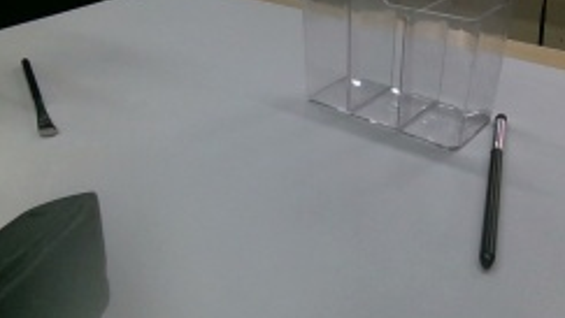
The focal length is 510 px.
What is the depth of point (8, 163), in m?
0.332
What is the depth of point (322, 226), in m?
0.269
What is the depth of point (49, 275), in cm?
6.8
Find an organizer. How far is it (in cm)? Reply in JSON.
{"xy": [405, 12], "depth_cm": 29.4}
